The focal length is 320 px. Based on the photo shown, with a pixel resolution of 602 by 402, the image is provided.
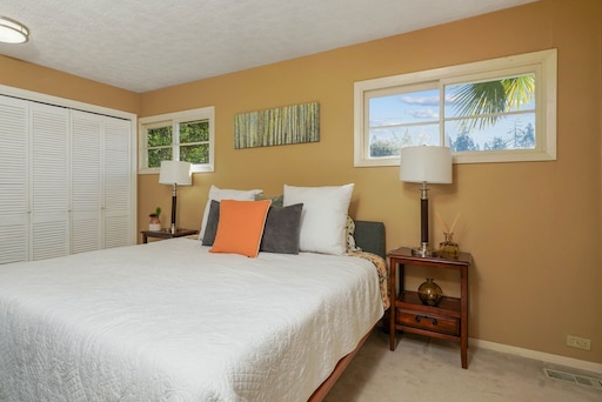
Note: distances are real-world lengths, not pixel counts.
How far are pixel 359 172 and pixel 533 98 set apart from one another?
1.33 meters

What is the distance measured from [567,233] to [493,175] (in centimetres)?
58

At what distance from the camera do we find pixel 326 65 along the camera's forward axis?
3.09 m

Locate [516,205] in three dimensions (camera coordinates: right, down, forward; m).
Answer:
(1.53, 0.03, 2.47)

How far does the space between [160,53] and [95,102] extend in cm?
137

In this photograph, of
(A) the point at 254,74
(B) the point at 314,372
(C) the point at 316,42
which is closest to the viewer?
(B) the point at 314,372

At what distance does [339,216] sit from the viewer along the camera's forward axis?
2.54 metres

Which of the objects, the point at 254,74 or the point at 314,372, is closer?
the point at 314,372

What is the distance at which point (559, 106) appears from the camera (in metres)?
2.36

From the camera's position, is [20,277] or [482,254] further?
[482,254]

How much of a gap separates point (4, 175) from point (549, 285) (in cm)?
473

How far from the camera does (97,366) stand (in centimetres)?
96

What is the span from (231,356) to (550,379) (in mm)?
2229

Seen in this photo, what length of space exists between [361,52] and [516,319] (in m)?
2.45

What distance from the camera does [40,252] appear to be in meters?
3.22

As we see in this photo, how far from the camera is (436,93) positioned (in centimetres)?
276

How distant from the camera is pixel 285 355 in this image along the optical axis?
1136 mm

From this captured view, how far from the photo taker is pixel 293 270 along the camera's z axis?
6.31 feet

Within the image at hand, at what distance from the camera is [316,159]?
3161 mm

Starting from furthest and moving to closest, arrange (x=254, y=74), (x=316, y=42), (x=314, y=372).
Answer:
(x=254, y=74) → (x=316, y=42) → (x=314, y=372)

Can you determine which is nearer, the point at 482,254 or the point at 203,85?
the point at 482,254

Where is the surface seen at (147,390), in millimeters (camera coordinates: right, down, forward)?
(-430, 528, 866)

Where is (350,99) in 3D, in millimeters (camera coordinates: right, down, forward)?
(440, -930, 2990)
